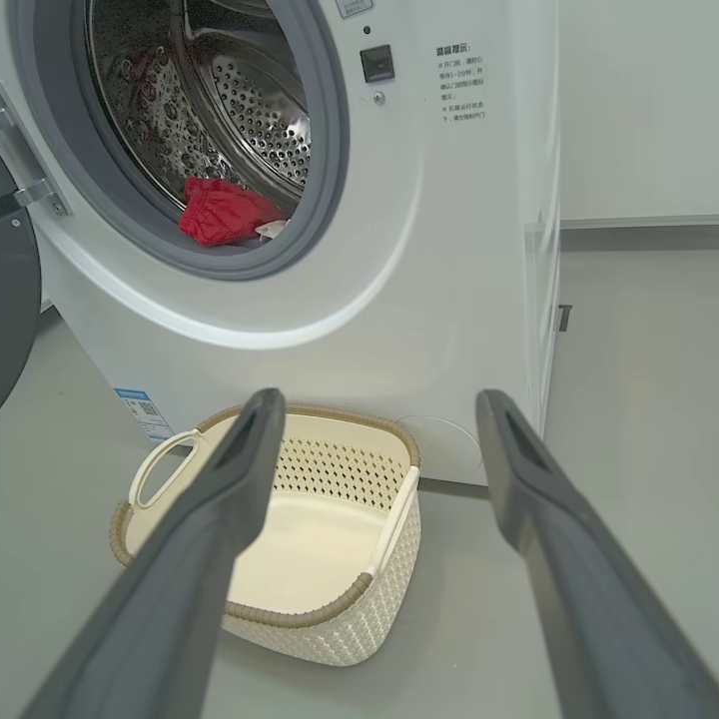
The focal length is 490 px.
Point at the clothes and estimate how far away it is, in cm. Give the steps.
Location: (221, 211)
Endpoints: (186, 208), (269, 221)
Size in the image = sqrt((269 - 186)^2 + (221 - 208)^2) = 84 px
True size ≈ 8.9 cm
Distance = focal length * true size / size in the image = 490 * 8.9 / 84 = 51.9 cm
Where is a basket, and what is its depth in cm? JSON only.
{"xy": [341, 640], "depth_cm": 40.4}
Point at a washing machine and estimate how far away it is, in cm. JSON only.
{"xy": [420, 259], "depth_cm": 38.9}
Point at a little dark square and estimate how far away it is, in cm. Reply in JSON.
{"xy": [376, 61], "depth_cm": 32.5}
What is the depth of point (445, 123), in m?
0.32
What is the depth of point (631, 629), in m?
0.06
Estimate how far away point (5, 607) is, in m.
0.60
